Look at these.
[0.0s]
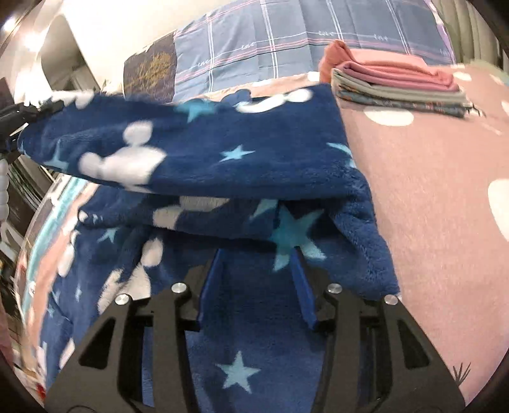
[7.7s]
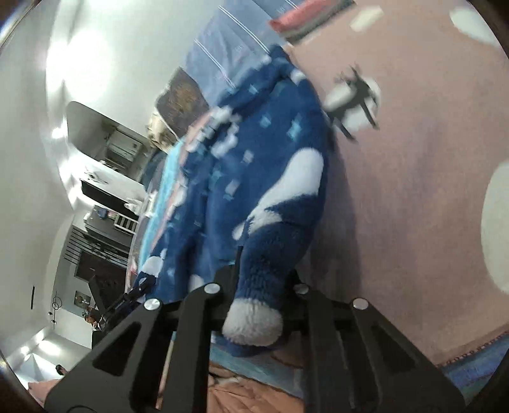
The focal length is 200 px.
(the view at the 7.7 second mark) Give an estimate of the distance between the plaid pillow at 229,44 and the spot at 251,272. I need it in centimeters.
125.3 cm.
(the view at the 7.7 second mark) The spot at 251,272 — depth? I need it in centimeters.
8.1 cm.
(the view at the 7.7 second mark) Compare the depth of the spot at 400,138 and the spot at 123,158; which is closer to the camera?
The spot at 400,138.
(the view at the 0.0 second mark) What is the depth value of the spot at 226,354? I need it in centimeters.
8.1 cm.
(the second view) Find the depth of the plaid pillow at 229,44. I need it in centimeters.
87.3 cm.
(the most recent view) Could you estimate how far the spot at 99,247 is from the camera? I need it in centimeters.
388.8 cm.
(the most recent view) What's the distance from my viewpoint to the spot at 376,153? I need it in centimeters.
10.8 cm.
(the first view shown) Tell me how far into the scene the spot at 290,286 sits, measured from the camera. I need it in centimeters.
9.9 cm.
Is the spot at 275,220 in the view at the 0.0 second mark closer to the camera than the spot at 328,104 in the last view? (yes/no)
Yes.
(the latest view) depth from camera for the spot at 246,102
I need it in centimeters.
32.6 cm.
